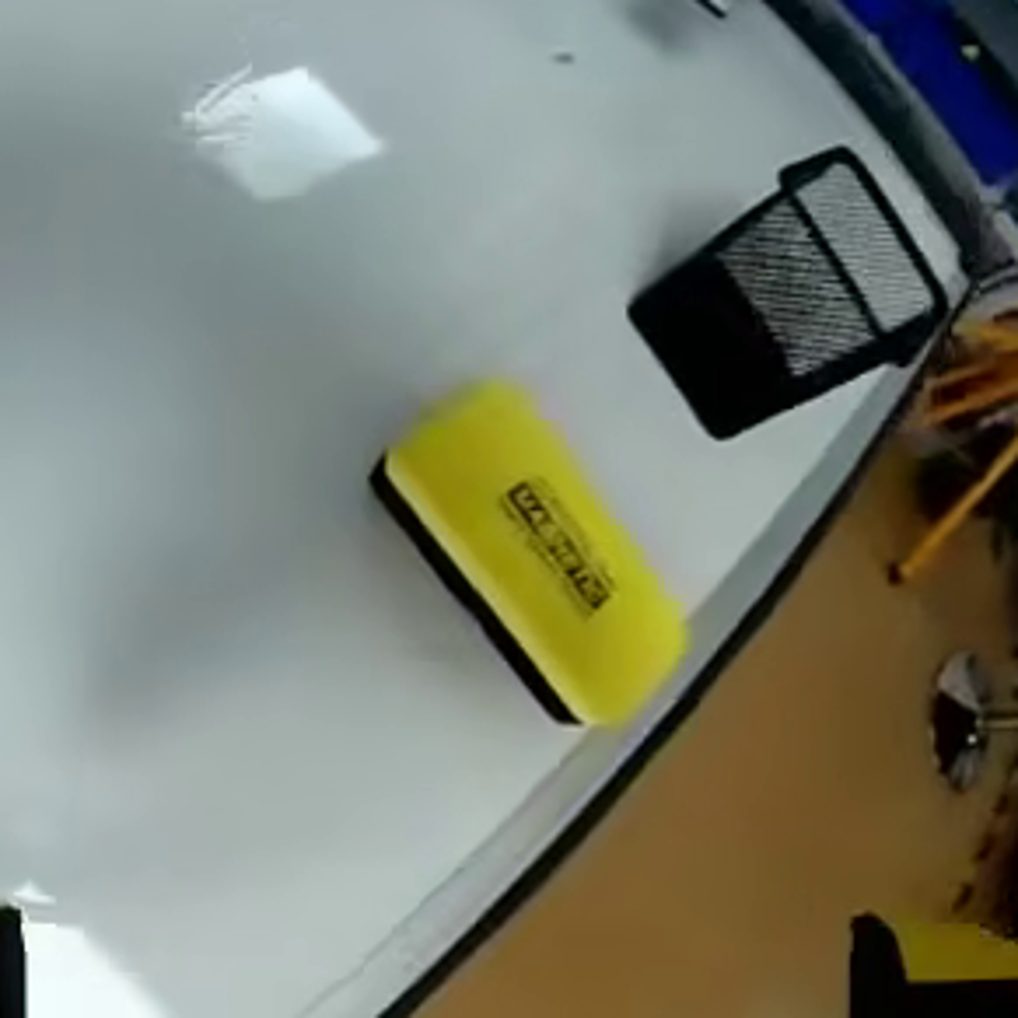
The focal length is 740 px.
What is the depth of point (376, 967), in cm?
20.9
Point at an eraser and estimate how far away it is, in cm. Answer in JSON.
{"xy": [533, 547], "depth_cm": 21.9}
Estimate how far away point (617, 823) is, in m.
1.171
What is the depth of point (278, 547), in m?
0.217
